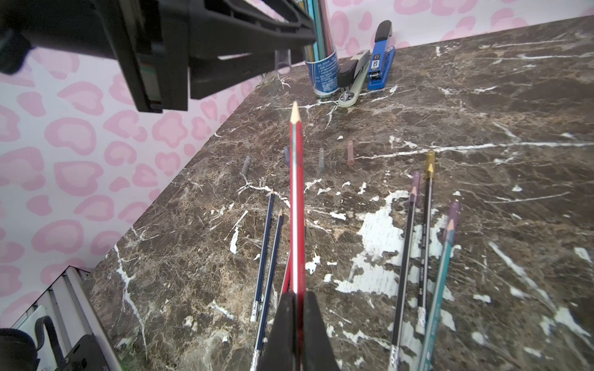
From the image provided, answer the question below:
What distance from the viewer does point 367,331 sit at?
194 mm

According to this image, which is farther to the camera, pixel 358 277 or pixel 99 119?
pixel 99 119

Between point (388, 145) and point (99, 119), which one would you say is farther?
point (99, 119)

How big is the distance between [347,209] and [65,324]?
0.491 meters

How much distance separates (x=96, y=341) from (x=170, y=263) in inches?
5.05

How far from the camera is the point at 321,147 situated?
36.3 centimetres

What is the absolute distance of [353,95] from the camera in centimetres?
41.7

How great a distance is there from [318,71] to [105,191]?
0.534 m

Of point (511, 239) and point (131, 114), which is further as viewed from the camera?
point (131, 114)

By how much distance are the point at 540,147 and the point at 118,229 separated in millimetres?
766

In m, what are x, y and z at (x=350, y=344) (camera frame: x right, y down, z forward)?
(0.052, 0.137, 0.192)

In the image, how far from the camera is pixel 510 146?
0.814 feet

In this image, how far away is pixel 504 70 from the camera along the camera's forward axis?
322 millimetres

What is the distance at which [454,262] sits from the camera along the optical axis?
201 millimetres

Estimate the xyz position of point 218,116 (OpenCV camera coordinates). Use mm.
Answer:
(-242, -209, 666)

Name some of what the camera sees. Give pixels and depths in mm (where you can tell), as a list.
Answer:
- dark brown marble-patterned tabletop (482,128): 276 mm
- small clear plastic cap (282,62)
- long red wooden pencil (296,192): 107 mm

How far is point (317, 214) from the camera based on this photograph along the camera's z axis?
291 millimetres

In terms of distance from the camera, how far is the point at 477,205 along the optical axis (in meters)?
0.223
